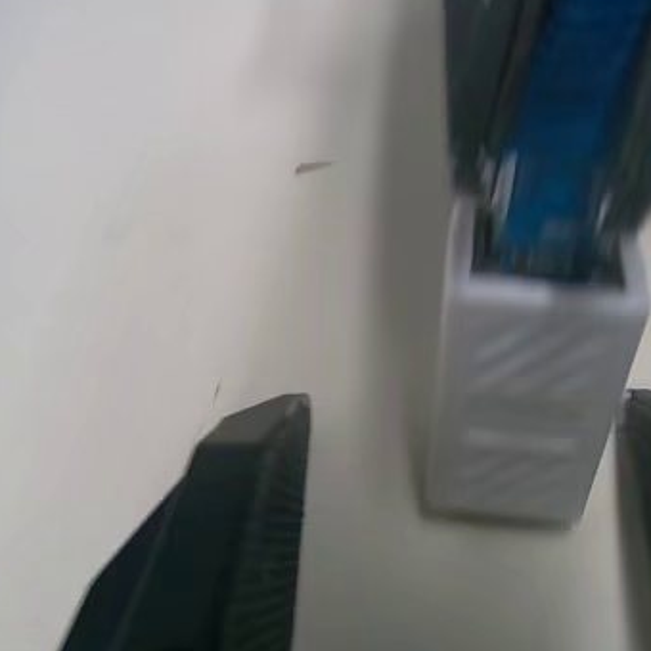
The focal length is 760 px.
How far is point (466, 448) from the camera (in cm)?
9.0
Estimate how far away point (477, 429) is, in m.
0.087
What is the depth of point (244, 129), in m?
0.148
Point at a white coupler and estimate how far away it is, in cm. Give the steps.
Location: (533, 389)
Edges: (438, 356), (625, 385)
Span in the image = √((625 − 438)² + (385 − 356)²) = 189 px
Actual span ≈ 2.0 cm
Depth = focal length × actual span ÷ span in the image = 760 × 2.0 ÷ 189 = 8.0 cm
